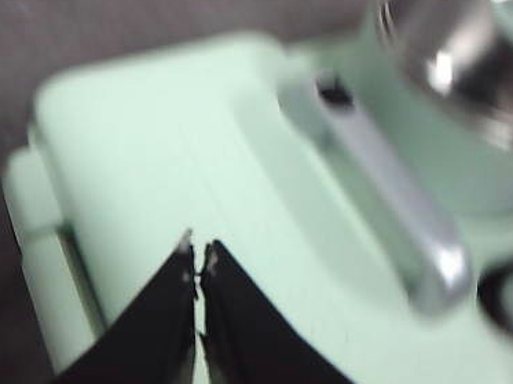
Estimate the straight-line distance from the gripper tips to the flat griddle cover located at column 164, row 154.
(A) 0.58m
(B) 0.35m
(C) 0.13m
(D) 0.21m
=> (D)
